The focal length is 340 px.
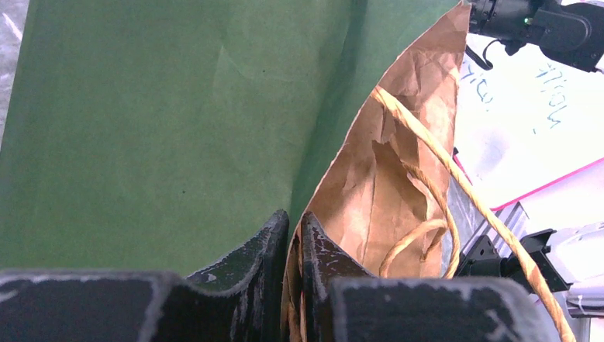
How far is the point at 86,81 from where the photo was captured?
0.277 m

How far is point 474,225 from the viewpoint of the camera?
62.5cm

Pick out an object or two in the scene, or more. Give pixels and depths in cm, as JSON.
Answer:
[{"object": "bag", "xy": [166, 119], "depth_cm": 26.3}]

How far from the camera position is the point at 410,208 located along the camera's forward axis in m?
0.203

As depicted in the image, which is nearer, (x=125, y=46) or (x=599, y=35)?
(x=125, y=46)

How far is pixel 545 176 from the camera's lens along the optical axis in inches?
23.28

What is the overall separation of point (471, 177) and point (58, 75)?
63.6 cm

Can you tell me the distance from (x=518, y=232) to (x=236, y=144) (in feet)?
2.280

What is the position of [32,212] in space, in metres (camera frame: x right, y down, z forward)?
(-0.212, 0.033, 0.264)

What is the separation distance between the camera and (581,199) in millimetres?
660

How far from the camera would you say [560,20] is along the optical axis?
0.336m

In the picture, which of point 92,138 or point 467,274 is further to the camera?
point 467,274

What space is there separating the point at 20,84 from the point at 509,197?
2.359ft

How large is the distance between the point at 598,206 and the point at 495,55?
1.230ft

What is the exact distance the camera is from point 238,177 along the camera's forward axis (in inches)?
9.87

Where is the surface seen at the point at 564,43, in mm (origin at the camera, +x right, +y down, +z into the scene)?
(273, -133, 341)

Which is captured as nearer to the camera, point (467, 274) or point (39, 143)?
point (39, 143)

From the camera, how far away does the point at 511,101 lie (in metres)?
0.589
